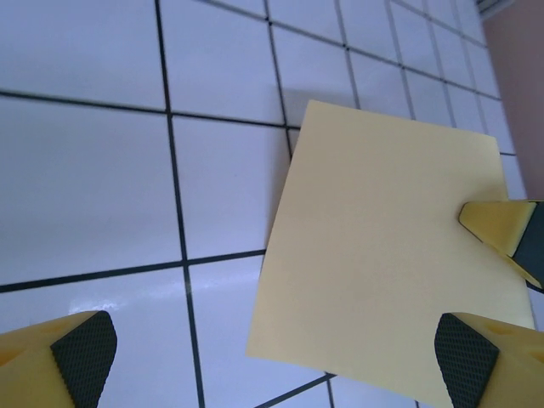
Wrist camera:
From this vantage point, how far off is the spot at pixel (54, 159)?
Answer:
about 0.181 m
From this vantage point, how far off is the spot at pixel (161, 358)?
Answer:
about 0.191 m
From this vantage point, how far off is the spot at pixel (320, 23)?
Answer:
about 0.337 m
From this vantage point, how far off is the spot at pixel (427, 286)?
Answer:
about 0.228 m
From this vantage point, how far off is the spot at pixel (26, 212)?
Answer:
about 0.170 m
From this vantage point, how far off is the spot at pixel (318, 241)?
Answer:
about 0.240 m
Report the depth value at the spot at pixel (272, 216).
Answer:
about 0.255 m
